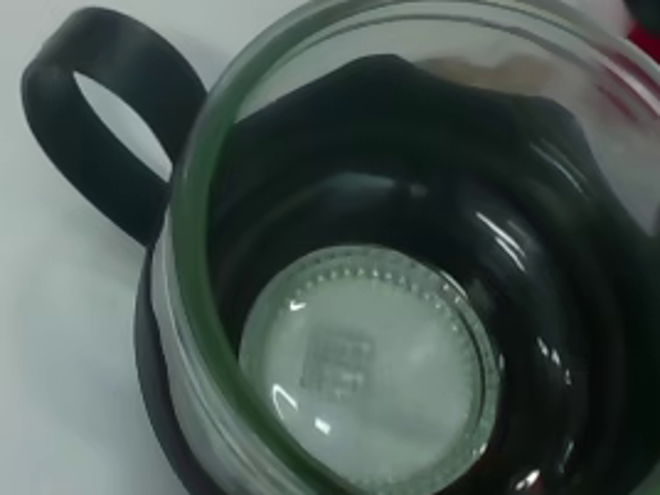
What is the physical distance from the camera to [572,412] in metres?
0.210

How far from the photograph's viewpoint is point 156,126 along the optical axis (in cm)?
18.9

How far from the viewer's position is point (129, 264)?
0.215 m

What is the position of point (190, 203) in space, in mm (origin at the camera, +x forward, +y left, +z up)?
(171, 16, 5)

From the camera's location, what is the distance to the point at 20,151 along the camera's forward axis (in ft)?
0.715

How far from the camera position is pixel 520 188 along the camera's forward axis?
21.4cm

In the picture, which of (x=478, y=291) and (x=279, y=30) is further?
(x=478, y=291)

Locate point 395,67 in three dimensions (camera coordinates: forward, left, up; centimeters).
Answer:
(19.8, -0.9, 2.3)

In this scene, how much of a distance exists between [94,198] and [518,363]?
0.217ft

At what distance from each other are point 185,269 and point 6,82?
0.067 m

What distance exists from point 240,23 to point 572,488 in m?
0.089

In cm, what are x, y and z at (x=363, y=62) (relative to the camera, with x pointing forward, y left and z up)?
(19.5, -0.4, 2.4)

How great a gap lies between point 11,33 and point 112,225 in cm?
3.3

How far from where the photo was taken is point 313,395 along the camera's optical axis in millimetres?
215

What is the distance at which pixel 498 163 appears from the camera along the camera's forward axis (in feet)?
0.699

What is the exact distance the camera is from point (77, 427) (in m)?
0.205

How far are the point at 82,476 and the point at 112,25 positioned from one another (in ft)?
0.199

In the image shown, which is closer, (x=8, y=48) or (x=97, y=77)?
(x=97, y=77)

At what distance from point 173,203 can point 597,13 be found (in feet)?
0.351

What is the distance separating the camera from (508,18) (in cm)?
19.5

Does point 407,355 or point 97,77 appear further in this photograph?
point 407,355
